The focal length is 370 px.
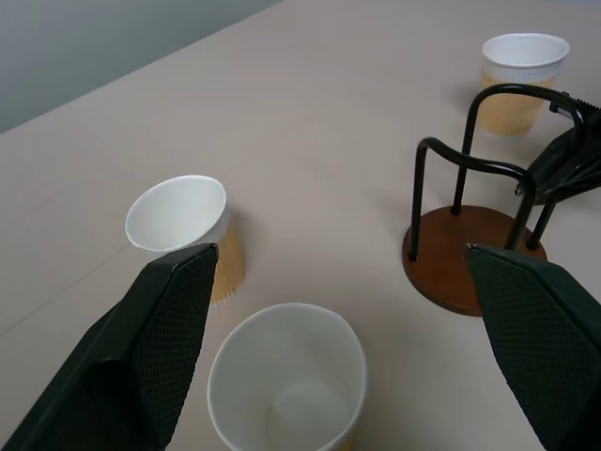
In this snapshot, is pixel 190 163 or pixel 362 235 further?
pixel 190 163

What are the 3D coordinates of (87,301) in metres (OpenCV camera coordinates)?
(-0.187, 0.065, 0.320)

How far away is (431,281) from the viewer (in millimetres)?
276

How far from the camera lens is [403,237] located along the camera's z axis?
1.042 ft

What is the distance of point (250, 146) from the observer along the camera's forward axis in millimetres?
442

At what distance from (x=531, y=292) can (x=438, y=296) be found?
203mm

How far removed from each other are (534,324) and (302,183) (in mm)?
320

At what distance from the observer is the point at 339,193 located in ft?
1.198

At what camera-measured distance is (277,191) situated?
0.382 metres

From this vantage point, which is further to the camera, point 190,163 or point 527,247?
point 190,163

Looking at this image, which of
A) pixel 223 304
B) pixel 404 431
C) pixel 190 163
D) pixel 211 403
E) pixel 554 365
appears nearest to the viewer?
pixel 554 365

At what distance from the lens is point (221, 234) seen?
25.2 cm

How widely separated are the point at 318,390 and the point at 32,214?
0.391m

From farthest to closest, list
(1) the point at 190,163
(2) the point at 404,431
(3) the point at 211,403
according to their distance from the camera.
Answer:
1. (1) the point at 190,163
2. (2) the point at 404,431
3. (3) the point at 211,403

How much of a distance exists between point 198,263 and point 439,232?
0.841 ft

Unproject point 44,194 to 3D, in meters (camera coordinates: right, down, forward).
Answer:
(-0.316, -0.040, 0.447)

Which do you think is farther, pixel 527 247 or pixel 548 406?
pixel 527 247

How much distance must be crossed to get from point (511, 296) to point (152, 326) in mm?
75

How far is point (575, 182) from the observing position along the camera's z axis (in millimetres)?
210

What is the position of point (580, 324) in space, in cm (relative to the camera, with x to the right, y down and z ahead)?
(4.7, 1.7, 6.2)

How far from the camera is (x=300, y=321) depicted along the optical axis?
200 mm

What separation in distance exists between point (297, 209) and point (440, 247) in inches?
5.41

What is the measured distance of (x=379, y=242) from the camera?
0.318 m
